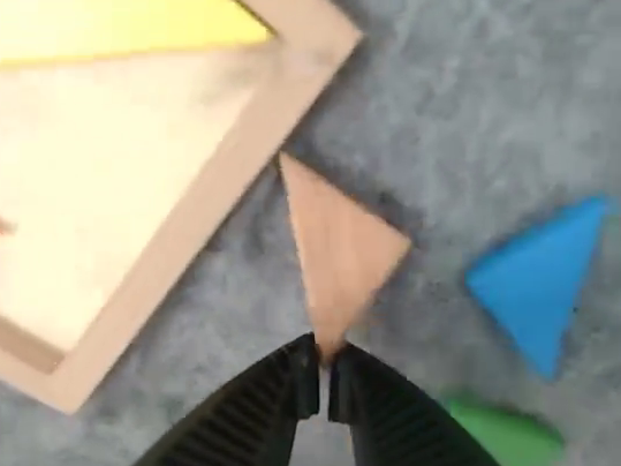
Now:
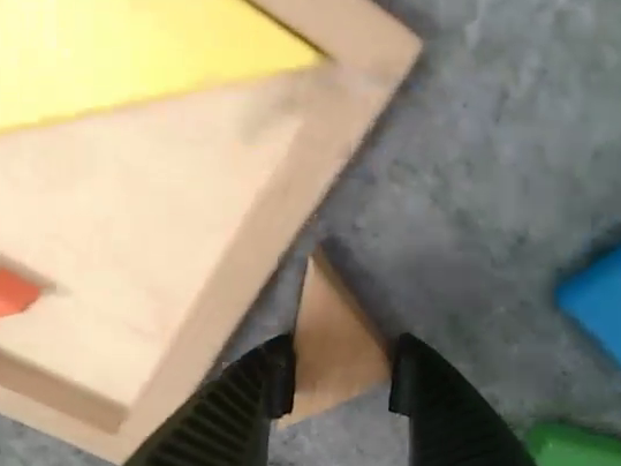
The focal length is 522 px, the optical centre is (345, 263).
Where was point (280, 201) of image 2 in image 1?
[225, 162]
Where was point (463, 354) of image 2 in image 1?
[382, 325]
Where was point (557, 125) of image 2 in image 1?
[472, 123]
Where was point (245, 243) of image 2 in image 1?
[190, 199]
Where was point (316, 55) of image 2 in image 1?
[267, 33]
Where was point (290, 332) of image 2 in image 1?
moved
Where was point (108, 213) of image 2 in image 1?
[64, 160]
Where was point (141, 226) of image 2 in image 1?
[93, 175]
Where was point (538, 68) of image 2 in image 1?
[459, 72]
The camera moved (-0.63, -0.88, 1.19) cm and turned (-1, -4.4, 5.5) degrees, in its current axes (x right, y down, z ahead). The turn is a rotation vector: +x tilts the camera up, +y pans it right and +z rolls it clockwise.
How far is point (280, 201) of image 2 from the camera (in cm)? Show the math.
Same point in image 1: (225, 162)
Lens distortion: small
Corrected for the turn = (225, 162) rotated by (1, 4.4, -5.5) degrees = (257, 164)
Shift in y = 164 - 201 = -37 px
Pixels from centre = 164 - 263 = -99 px
Depth = (focal length * move down - pixels from centre * move ahead) / shift = (522 * (-0.88) - (-99) * 1.19) / (-37) = (-459.36 - (-117.81)) / (-37) = -341.55 / (-37) = 9.2 cm
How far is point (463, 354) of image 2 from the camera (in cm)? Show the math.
Same point in image 1: (382, 325)
Lens distortion: small
Corrected for the turn = (382, 325) rotated by (1, 4.4, -5.5) degrees = (428, 311)
Shift in y = 311 - 354 = -43 px
Pixels from centre = 311 - 263 = 48 px
Depth = (focal length * move down - pixels from centre * move ahead) / shift = (522 * (-0.88) - 48 * 1.19) / (-43) = (-459.36 - 57.12) / (-43) = -516.48 / (-43) = 12.0 cm
